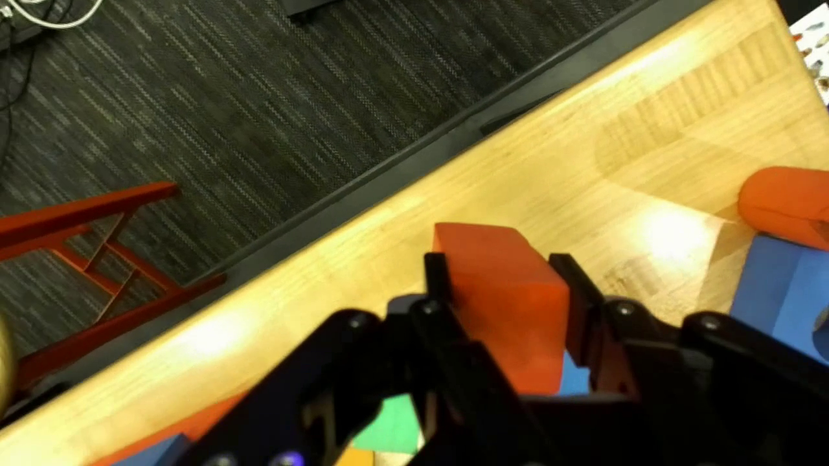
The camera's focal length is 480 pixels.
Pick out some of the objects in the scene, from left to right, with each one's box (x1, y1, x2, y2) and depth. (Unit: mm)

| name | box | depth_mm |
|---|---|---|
| red metal ladder | [0, 182, 226, 391] | 834 |
| orange block | [433, 223, 569, 395] | 139 |
| blue block | [731, 236, 829, 365] | 249 |
| orange block | [738, 167, 829, 250] | 235 |

